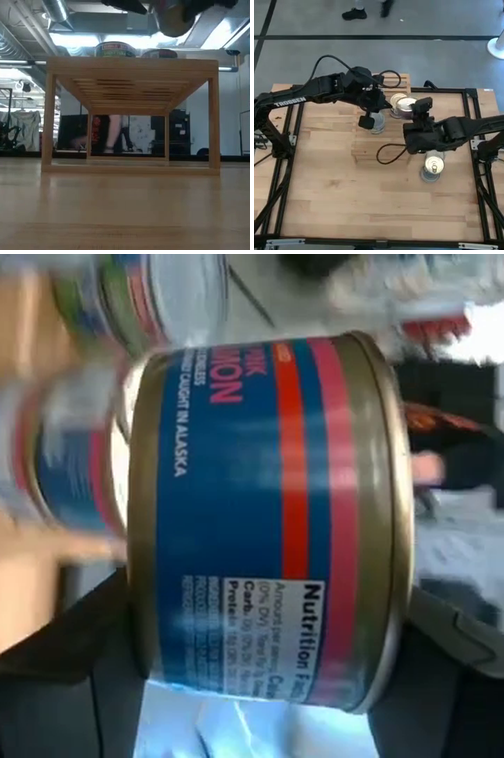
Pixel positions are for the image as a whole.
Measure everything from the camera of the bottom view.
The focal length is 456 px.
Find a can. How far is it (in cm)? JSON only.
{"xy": [264, 521], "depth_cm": 7.4}
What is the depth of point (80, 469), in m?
0.172
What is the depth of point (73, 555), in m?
0.277
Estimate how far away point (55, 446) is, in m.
0.177
